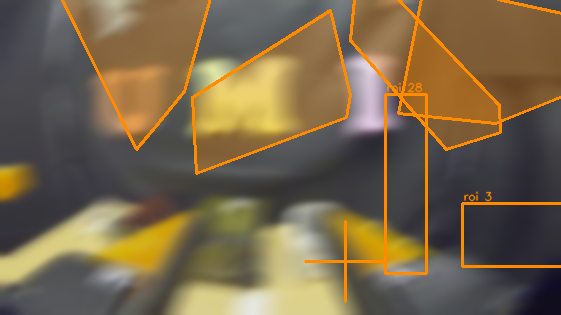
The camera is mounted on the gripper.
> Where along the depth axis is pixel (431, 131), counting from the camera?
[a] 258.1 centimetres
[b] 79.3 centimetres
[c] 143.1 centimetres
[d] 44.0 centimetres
[b] 79.3 centimetres
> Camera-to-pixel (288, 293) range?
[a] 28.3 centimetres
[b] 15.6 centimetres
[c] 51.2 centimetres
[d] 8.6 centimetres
[c] 51.2 centimetres
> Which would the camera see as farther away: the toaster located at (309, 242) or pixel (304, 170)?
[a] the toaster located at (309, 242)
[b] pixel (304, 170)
[b] pixel (304, 170)
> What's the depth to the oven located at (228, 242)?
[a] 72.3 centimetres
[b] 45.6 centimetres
[b] 45.6 centimetres
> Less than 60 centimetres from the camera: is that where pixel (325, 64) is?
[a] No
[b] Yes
[a] No
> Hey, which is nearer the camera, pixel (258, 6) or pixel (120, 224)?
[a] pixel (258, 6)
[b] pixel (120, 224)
[b] pixel (120, 224)
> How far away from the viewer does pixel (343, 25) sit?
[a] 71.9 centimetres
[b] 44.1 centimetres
[a] 71.9 centimetres
